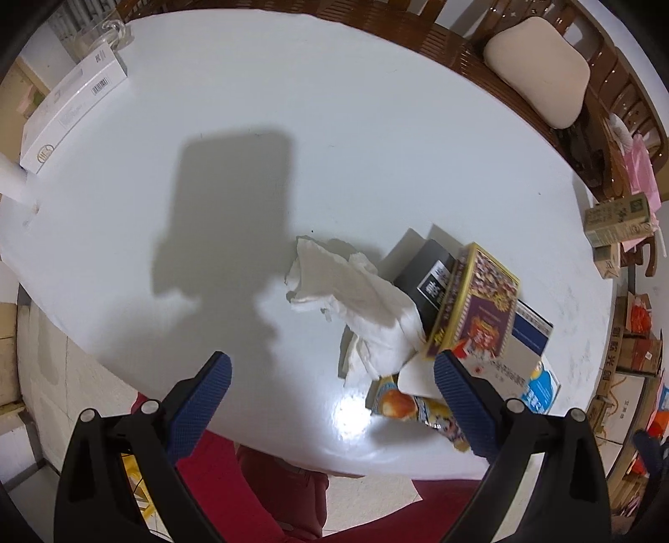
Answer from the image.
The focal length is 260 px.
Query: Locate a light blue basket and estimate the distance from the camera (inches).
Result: light blue basket not visible
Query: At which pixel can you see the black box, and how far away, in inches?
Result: (430,284), 6.6 inches
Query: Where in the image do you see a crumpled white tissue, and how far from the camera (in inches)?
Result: (355,300), 5.9 inches
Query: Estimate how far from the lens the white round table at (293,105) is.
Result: 7.5 inches
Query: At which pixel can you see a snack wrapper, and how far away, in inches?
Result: (414,407), 6.3 inches
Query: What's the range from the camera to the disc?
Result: not in the image
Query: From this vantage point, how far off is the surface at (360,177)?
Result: 7.7 inches
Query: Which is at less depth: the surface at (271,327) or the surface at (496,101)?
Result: the surface at (271,327)
